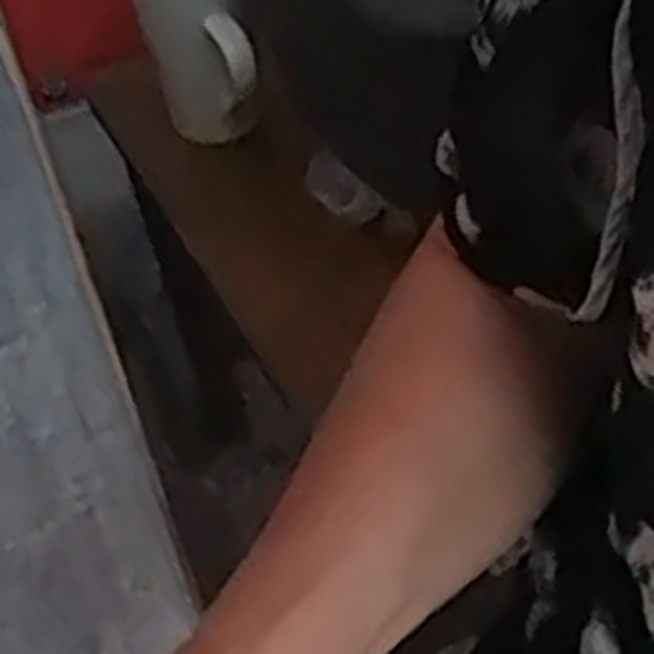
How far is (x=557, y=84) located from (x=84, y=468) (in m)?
0.271

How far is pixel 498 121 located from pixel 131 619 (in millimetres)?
237

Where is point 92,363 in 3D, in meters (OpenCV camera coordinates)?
(-0.104, 0.016, 0.569)

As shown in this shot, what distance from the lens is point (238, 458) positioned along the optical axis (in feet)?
4.367

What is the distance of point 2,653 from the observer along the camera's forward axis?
470 millimetres

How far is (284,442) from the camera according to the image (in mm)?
1369

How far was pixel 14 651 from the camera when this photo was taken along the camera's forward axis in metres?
0.471

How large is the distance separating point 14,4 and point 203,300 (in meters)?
0.400

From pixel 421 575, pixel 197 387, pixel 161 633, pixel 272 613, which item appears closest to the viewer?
pixel 272 613

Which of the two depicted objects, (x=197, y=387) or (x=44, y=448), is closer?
(x=44, y=448)

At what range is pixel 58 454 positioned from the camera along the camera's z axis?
20.95 inches

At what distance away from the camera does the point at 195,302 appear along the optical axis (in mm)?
1272

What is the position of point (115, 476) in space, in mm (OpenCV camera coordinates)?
(-85, 61, 516)

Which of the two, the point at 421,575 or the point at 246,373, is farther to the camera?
the point at 246,373

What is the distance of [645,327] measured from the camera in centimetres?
32.7

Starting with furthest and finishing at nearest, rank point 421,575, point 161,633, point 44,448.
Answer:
1. point 44,448
2. point 161,633
3. point 421,575

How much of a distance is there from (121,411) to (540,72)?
10.65 inches

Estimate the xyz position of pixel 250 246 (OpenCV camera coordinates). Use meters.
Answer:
(-0.065, -0.069, 1.102)

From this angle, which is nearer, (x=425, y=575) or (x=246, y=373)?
(x=425, y=575)

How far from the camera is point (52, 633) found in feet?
1.555

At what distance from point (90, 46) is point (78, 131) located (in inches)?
8.01

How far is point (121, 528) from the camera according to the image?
19.74 inches

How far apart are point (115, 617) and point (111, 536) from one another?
0.118 feet
